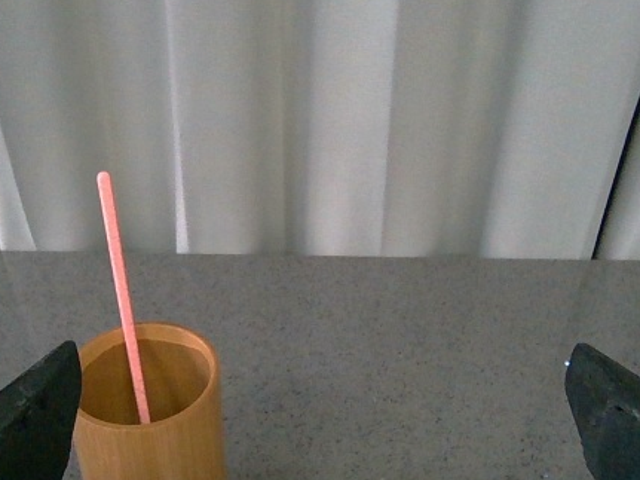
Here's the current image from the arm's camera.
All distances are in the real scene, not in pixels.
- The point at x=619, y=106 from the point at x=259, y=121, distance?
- 342 millimeters
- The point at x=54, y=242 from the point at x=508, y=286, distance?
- 487 millimeters
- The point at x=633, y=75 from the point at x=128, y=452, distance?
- 541 millimeters
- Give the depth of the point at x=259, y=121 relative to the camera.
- 577 millimeters
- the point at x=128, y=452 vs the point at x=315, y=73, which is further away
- the point at x=315, y=73
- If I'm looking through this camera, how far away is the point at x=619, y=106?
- 581 millimeters
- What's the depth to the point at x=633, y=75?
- 567 millimeters
